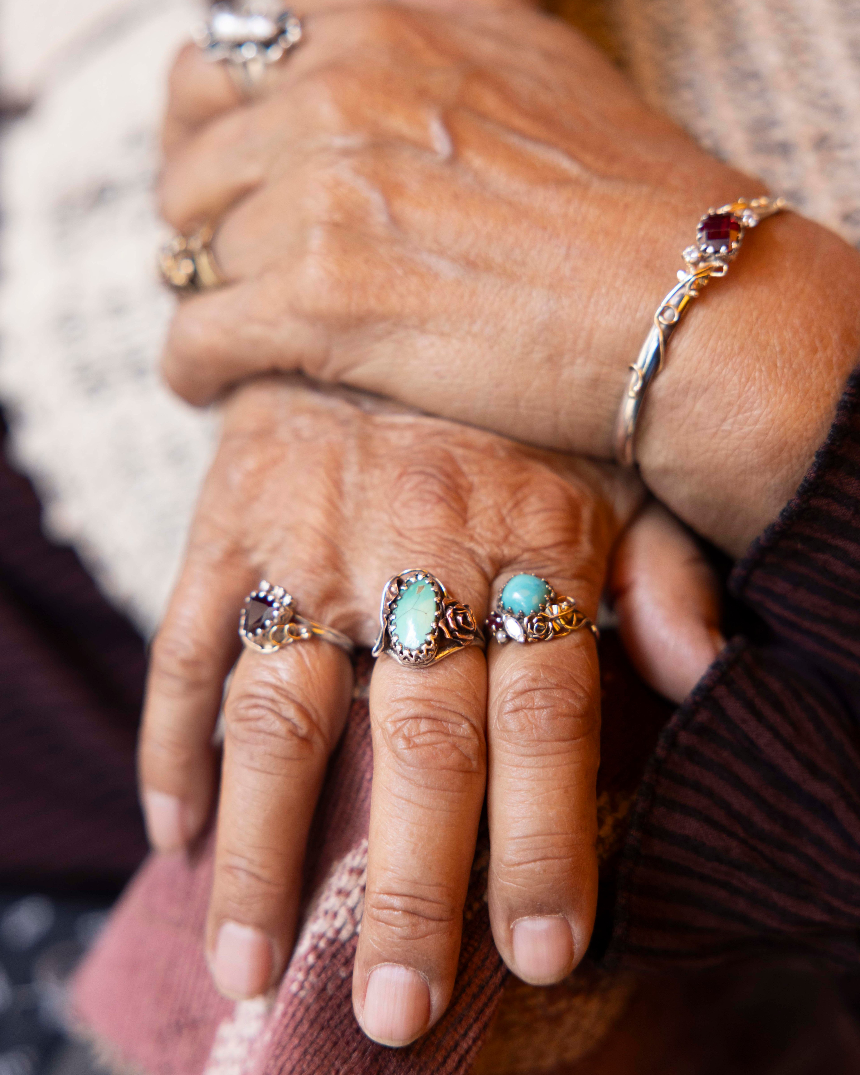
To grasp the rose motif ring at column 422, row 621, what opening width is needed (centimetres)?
2.0 cm
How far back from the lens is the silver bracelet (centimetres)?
20.8 cm
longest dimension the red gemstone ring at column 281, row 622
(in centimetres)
2.3 cm
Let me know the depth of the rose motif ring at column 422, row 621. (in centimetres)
19.8 cm
